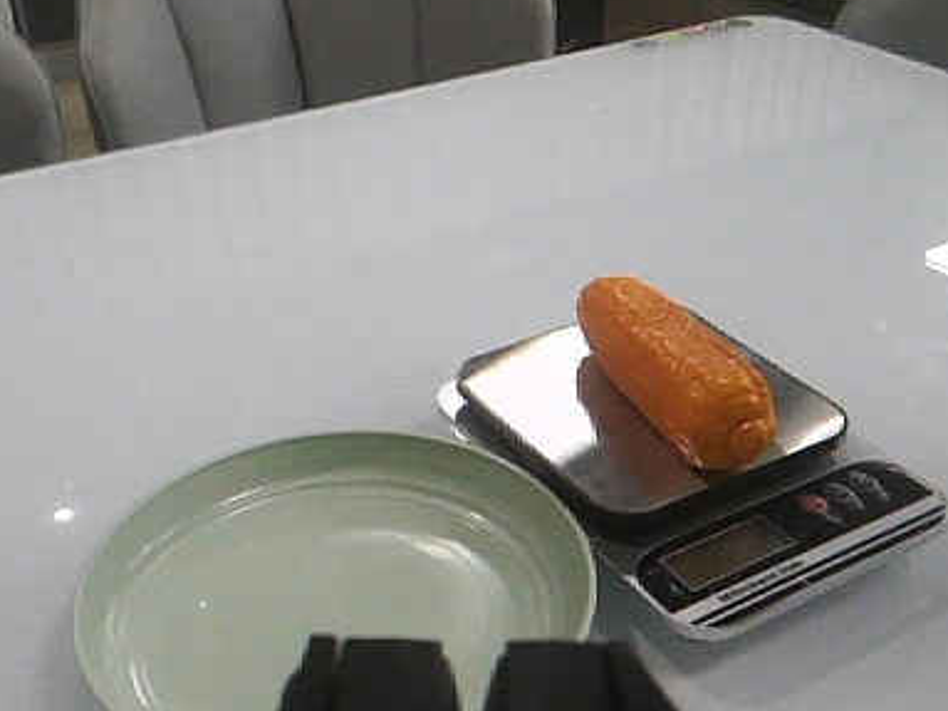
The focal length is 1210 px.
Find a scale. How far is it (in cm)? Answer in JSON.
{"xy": [726, 551], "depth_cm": 48.5}
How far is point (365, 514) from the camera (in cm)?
53.3
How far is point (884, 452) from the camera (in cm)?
58.0
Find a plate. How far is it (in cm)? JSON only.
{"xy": [335, 533], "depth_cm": 52.4}
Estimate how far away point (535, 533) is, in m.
0.503
